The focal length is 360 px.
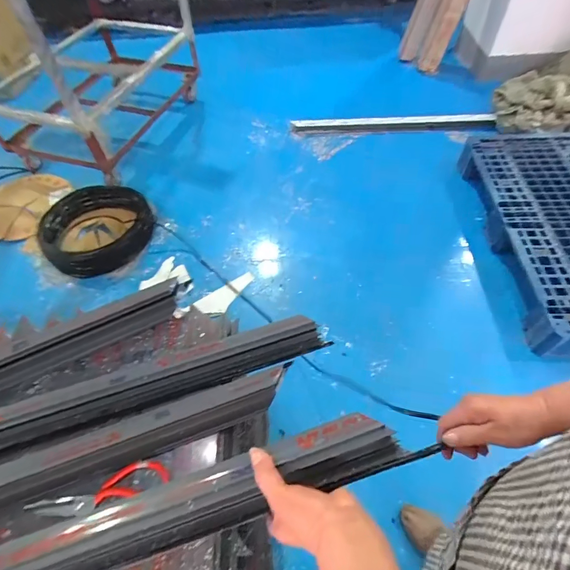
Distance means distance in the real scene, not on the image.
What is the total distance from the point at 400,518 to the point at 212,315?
880mm

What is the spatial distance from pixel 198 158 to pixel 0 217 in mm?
949

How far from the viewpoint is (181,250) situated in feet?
5.064

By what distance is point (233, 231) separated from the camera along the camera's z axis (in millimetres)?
1630

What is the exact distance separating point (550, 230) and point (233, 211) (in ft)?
4.307

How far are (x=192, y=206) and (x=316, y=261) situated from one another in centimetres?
66.4

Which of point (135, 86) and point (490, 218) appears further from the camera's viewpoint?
point (135, 86)

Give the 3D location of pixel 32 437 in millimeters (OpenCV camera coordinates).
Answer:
(-419, 253, 602)

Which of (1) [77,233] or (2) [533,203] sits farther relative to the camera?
(1) [77,233]

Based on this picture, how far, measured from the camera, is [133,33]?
76.84 inches

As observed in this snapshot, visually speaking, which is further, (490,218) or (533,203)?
(490,218)

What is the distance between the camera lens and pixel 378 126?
6.386ft

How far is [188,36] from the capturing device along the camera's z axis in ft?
6.494

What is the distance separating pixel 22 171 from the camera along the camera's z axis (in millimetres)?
1918

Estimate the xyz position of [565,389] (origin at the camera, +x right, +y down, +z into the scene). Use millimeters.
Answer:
(301, 112, 380)

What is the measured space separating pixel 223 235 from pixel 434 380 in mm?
1036

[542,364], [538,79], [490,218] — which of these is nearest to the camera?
[542,364]

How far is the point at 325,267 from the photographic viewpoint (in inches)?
60.66

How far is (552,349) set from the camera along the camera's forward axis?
1.225 meters

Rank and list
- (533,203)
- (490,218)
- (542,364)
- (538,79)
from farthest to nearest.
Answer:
(538,79) → (490,218) → (533,203) → (542,364)

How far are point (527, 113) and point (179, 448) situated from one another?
7.106ft

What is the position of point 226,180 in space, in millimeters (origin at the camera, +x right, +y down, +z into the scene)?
(-295, -524, 1803)

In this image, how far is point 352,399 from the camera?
46.79 inches
